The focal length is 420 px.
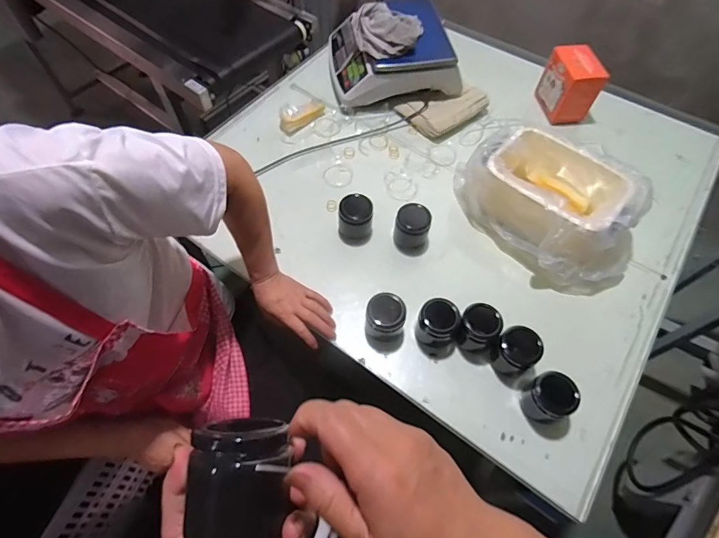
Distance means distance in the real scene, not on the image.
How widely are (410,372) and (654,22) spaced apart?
4.305 feet

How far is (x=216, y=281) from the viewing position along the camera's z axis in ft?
2.598

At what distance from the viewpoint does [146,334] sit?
0.535m

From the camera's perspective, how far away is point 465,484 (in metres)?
0.245

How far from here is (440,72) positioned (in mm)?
959

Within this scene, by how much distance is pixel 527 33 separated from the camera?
4.863 feet

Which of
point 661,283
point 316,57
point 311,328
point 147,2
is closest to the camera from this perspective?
point 311,328

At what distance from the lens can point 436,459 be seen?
0.788 feet

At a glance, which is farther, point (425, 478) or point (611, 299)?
point (611, 299)

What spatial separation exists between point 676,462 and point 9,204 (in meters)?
1.304

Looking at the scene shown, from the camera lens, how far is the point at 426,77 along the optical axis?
0.962 metres

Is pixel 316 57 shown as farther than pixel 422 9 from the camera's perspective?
Yes

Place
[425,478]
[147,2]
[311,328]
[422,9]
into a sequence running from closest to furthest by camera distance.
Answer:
[425,478], [311,328], [422,9], [147,2]

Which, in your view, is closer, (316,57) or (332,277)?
(332,277)

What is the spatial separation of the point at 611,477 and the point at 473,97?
1.098 m

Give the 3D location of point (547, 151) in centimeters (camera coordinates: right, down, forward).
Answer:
(37.7, -23.6, 84.4)

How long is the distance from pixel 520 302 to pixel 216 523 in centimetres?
65.9

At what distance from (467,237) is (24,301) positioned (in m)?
0.732

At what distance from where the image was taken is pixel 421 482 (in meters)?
0.222

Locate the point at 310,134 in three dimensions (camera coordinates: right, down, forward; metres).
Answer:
(-0.117, -0.322, 0.991)

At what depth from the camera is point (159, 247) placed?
0.602m

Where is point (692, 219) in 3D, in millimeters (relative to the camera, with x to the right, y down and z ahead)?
(688, -104, 881)

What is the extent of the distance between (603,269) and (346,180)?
0.531 metres
